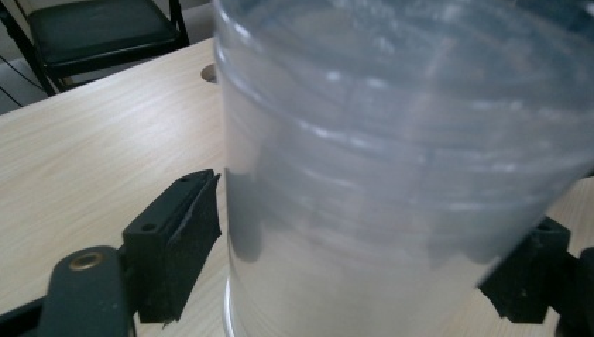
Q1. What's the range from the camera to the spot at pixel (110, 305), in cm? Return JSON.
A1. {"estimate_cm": 5.1}

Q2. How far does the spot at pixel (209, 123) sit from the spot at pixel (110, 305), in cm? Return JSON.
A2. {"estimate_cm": 27.3}

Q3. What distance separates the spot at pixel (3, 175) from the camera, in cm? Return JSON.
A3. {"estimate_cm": 25.1}

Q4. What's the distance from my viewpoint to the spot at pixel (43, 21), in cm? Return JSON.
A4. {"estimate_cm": 92.2}

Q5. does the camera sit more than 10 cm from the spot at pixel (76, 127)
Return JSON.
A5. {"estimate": true}

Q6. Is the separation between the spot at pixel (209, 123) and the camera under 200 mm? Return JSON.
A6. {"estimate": false}

